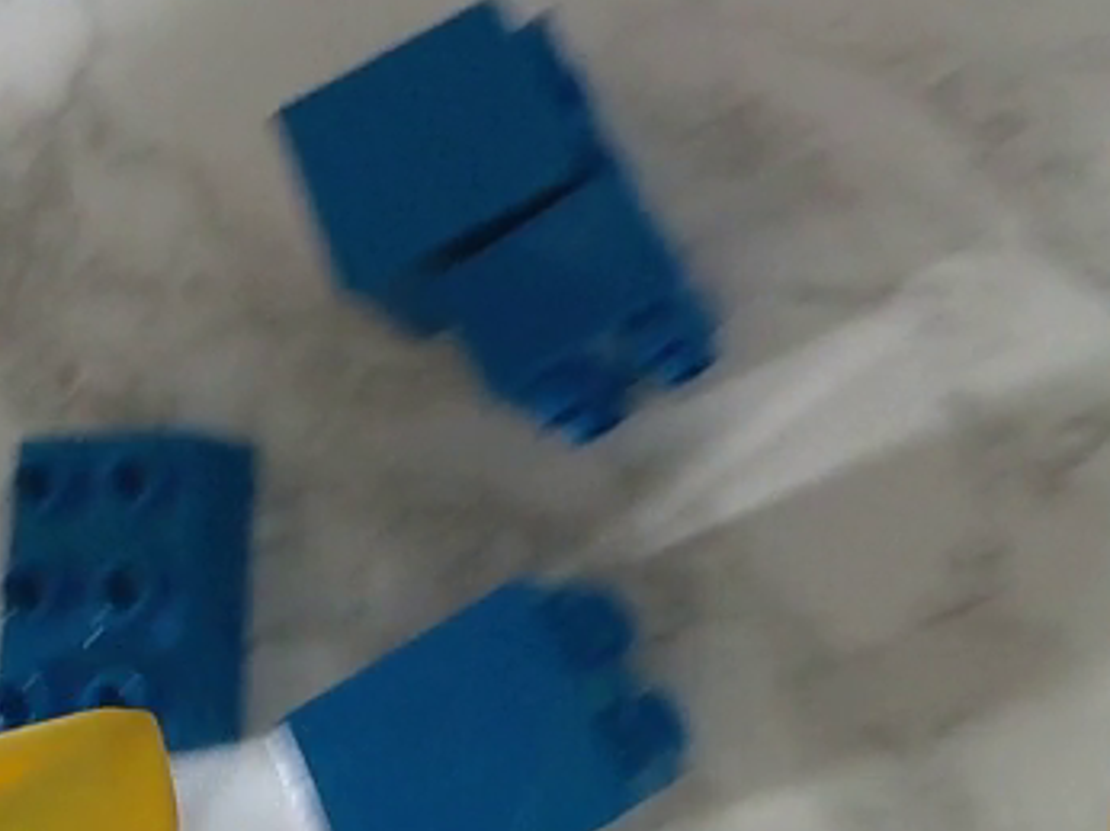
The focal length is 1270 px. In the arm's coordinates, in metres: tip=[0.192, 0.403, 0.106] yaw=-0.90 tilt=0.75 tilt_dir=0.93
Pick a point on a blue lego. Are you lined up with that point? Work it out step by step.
Blue lego: at (479, 206)
Spot straight below the gripper: (796, 735)
Gap right in the picture: about -0.038 m
Gap up in the picture: about 0.070 m
Picture right, in the arm's axes = (cos(yaw), sin(yaw)) = (cos(-0.90), sin(-0.90)) = (0.622, -0.783)
Picture up, in the arm's axes = (-sin(yaw), cos(yaw)) = (0.783, 0.622)
Move = gap right * picture right + gap up * picture up = -0.038 * (0.622, -0.783) + 0.070 * (0.783, 0.622) = (0.031, 0.073) m
Target = tip + move = (0.192, 0.403) + (0.031, 0.073) = (0.223, 0.476) m
Distance to move = sqrt(0.031^2 + 0.073^2) = 0.079 m
Lined up (within 0.02 m)? 0.079 >= 0.02, so no
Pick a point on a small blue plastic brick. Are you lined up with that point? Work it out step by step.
Small blue plastic brick: at (120, 595)
Spot straight below the gripper: (796, 735)
Gap right in the picture: about -0.096 m
Gap up in the picture: about 0.019 m
Picture right, in the arm's axes = (cos(yaw), sin(yaw)) = (cos(-0.90), sin(-0.90)) = (0.622, -0.783)
Picture up, in the arm's axes = (-sin(yaw), cos(yaw)) = (0.783, 0.622)
Move = gap right * picture right + gap up * picture up = -0.096 * (0.622, -0.783) + 0.019 * (0.783, 0.622) = (-0.045, 0.087) m
Target = tip + move = (0.192, 0.403) + (-0.045, 0.087) = (0.147, 0.490) m
Distance to move = sqrt((-0.045)^2 + 0.087^2) = 0.098 m
Lined up (within 0.02 m)? 0.098 >= 0.02, so no
